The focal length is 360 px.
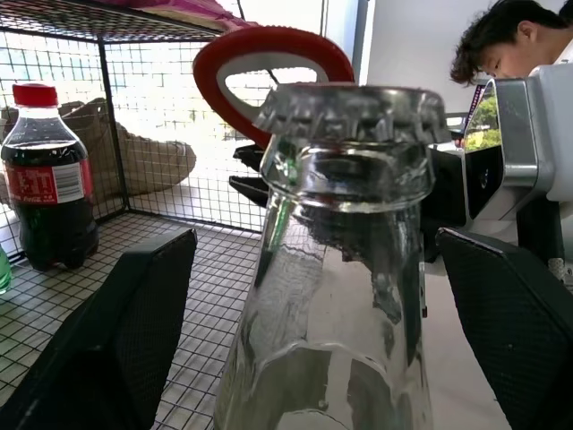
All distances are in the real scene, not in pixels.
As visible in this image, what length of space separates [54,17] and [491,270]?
332 millimetres

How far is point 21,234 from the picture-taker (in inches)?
11.70

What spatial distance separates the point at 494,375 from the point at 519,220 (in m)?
0.070

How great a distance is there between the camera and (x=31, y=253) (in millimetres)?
301

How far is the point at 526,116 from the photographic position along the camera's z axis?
108mm

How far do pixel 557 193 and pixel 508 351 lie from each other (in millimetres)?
63

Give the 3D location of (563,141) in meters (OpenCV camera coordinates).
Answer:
(0.081, -0.022, 0.102)

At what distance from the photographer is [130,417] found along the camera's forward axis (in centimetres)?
6.4

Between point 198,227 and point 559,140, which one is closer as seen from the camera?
point 559,140

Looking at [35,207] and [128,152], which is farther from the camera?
[128,152]

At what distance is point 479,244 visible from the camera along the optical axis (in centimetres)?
8.1

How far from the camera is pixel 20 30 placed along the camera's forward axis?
31.4 cm

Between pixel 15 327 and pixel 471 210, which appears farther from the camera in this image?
pixel 15 327

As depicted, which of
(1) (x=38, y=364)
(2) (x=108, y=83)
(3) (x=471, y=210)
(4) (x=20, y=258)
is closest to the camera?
(1) (x=38, y=364)

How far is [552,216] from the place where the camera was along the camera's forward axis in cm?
11.5

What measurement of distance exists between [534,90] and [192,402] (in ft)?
0.708

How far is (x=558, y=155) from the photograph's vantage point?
10.3cm

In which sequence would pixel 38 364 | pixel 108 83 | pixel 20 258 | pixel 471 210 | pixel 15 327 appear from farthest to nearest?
pixel 108 83 → pixel 20 258 → pixel 15 327 → pixel 471 210 → pixel 38 364

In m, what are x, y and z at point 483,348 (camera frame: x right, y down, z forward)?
(0.045, 0.030, 0.080)

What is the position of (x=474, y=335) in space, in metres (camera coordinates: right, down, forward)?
(0.045, 0.029, 0.084)

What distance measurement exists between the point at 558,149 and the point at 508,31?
104.8 cm

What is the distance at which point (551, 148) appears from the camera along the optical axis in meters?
0.104

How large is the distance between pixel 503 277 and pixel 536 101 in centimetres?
6.9
